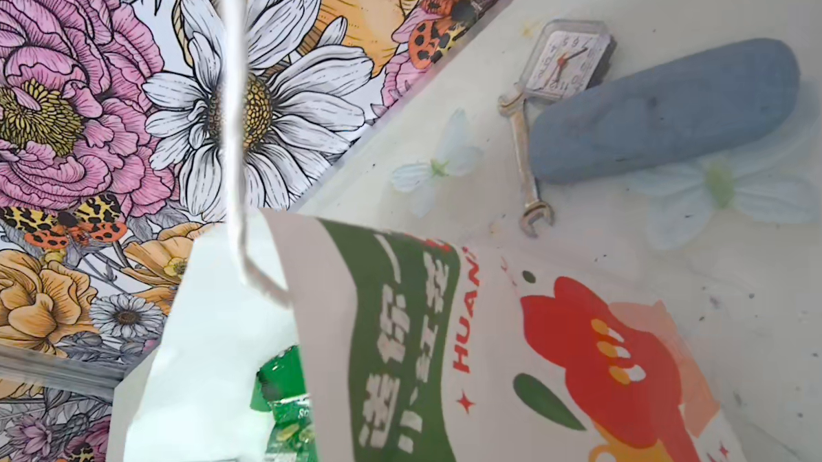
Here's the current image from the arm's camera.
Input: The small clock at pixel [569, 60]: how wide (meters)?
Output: 0.060 meters
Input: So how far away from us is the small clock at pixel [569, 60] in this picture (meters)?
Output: 0.377 meters
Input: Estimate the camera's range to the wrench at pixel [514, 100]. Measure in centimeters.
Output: 43.0 centimeters
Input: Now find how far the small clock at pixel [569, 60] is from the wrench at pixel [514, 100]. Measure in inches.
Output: 2.4 inches
